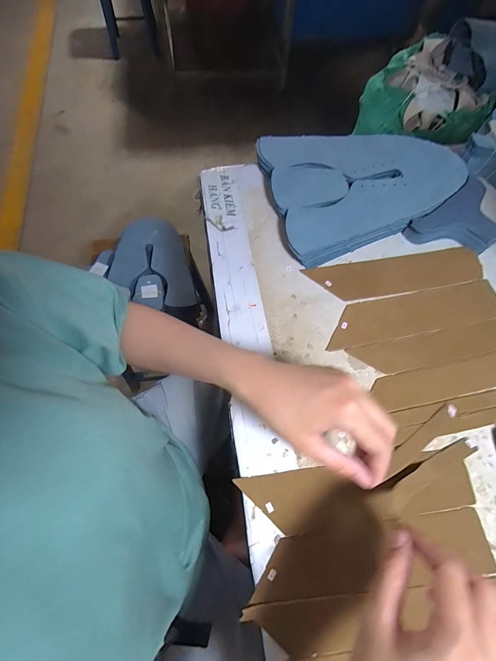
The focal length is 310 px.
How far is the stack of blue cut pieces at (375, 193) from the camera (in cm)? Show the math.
Edges: (261, 170), (467, 170)
Physical size ≈ 30.5 cm
Size in the image = 467 - 261 = 206 px
Depth = focal length · physical size / size in the image = 310 · 30.5 / 206 = 45.9 cm
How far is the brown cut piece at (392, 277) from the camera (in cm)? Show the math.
Edges: (317, 284), (479, 260)
Physical size ≈ 21.9 cm
Size in the image = √((479 - 317)² + (284 - 260)²) = 164 px
Depth = focal length · physical size / size in the image = 310 · 21.9 / 164 = 41.4 cm
